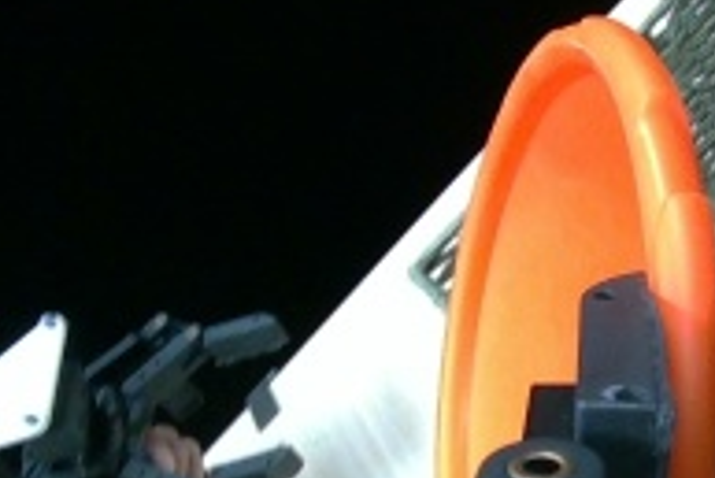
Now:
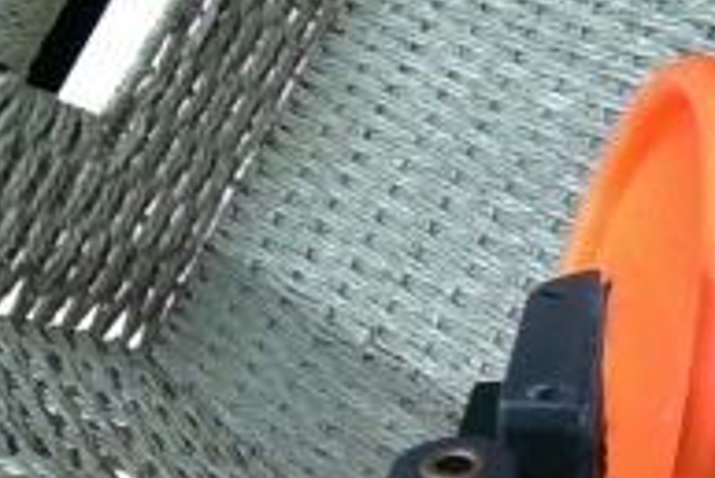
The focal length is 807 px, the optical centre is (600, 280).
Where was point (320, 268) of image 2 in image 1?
hidden
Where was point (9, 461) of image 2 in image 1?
hidden
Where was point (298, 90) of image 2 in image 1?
hidden
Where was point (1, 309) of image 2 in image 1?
hidden
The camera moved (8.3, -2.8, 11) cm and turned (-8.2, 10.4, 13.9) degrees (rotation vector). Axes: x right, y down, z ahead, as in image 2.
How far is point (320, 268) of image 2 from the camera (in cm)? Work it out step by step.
Match in image 1: hidden, so can't triangulate
Depth by eye: about 31.3 cm
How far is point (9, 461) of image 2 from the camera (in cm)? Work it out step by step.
Match in image 1: hidden, so can't triangulate
Depth by eye: about 19.7 cm
